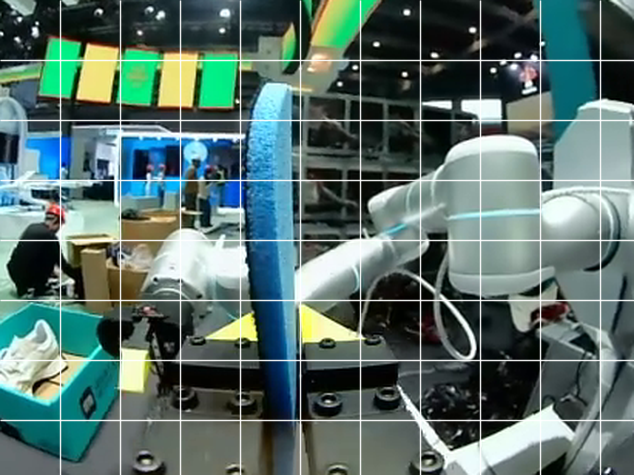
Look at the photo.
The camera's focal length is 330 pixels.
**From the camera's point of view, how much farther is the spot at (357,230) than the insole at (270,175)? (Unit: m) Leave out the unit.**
2.34

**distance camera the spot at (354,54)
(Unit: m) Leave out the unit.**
6.17

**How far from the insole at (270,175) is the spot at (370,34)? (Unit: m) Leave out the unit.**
7.35

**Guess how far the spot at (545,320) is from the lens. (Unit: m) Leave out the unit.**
1.52

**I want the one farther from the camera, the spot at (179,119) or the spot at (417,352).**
spot at (179,119)

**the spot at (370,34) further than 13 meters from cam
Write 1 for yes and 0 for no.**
0

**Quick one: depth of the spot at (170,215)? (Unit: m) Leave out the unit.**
3.19

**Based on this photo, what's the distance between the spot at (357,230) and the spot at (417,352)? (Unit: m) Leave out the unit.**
1.02

